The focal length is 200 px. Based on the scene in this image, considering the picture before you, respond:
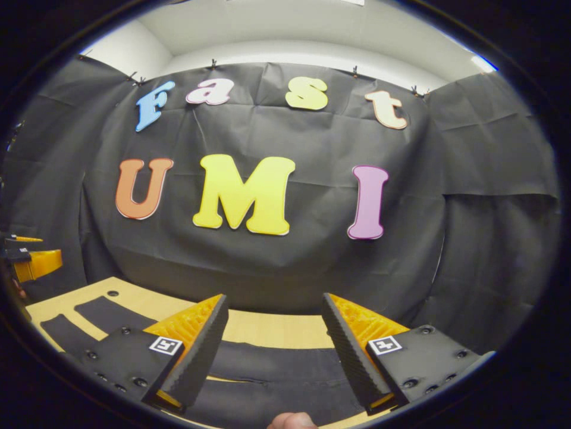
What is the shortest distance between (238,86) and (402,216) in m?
1.004

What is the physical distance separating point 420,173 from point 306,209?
23.41 inches

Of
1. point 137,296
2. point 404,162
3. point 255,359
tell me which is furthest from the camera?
point 404,162

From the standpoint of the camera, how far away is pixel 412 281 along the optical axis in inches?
26.39

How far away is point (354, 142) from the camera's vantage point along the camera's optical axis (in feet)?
2.342

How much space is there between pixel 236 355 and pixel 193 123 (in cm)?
93.4

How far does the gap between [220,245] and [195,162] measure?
14.70 inches

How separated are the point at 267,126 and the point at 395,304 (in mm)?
1024

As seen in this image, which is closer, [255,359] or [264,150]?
[255,359]

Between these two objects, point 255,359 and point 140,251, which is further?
point 140,251

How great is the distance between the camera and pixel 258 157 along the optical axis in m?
0.670

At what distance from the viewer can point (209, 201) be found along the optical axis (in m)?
0.642

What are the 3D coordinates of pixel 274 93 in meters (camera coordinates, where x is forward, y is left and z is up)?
(0.721, 0.042, 0.635)

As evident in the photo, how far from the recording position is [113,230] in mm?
567

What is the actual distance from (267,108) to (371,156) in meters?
0.494

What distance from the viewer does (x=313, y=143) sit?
69.7 cm

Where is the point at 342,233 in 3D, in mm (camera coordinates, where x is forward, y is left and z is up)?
(655, -205, -77)

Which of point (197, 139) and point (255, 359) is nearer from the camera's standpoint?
point (255, 359)

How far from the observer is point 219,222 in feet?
2.095

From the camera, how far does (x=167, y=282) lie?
61.6 centimetres

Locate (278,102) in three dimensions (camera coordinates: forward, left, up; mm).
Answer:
(720, 26, 567)

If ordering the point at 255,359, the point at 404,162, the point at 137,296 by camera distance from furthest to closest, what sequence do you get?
the point at 404,162 → the point at 137,296 → the point at 255,359

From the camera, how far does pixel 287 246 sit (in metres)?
0.640
